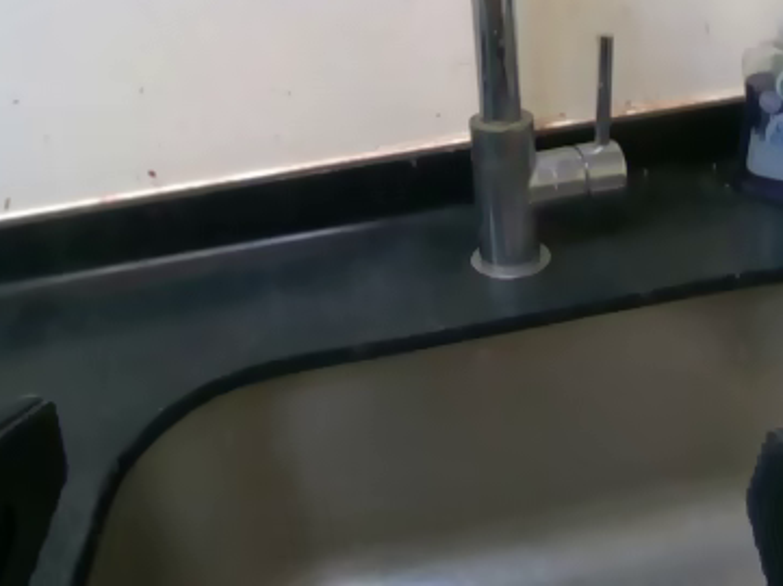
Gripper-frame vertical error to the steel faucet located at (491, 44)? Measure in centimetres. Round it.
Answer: 4 cm down.
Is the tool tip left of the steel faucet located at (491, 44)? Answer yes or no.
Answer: Yes.
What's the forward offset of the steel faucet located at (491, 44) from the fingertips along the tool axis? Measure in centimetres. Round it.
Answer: ~32 cm.
